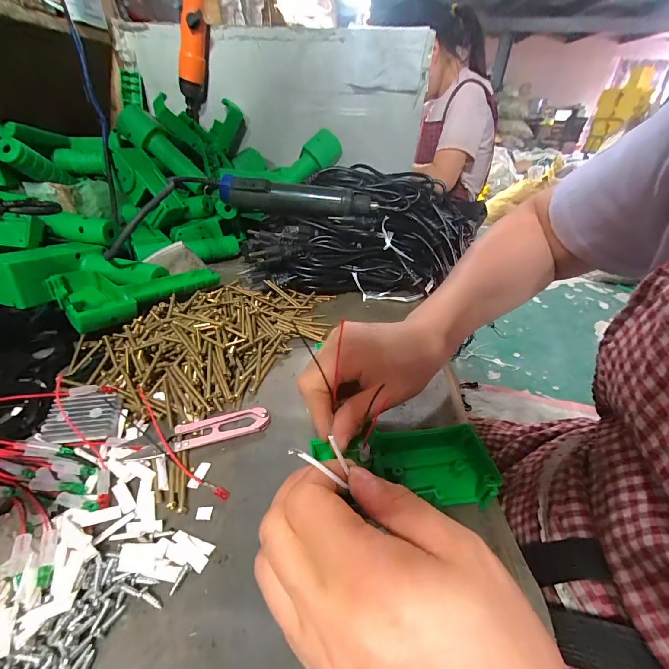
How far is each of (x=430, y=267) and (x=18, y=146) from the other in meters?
0.58

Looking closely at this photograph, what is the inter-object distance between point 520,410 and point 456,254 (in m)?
1.03

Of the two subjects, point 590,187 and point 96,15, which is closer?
point 590,187

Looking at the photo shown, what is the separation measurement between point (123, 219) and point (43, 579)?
0.54 meters

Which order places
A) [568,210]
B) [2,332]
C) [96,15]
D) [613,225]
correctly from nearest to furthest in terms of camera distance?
[613,225], [568,210], [2,332], [96,15]

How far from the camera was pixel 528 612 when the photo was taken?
10.7 centimetres

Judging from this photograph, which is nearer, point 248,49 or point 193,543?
point 193,543

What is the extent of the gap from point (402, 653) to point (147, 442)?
0.21 m

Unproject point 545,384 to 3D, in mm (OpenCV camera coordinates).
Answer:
(902, 216, 1388)

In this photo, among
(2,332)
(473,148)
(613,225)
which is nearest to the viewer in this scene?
(613,225)

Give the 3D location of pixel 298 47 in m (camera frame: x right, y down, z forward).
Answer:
(-0.060, -0.484, 0.548)

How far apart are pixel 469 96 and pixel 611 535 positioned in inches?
40.58

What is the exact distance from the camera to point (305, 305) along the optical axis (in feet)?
1.36

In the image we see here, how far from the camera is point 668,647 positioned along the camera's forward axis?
16.3 centimetres

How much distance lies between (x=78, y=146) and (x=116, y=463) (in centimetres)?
50.9

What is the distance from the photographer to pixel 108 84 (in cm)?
57.4

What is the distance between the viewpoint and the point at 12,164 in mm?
415

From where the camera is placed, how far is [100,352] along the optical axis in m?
0.32

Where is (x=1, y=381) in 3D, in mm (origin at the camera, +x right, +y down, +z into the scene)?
(-282, 40, 274)

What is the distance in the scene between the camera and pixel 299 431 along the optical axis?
0.26m

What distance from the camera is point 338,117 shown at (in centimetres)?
59.5

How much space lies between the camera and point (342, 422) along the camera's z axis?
20.1cm

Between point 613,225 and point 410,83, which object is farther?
point 410,83
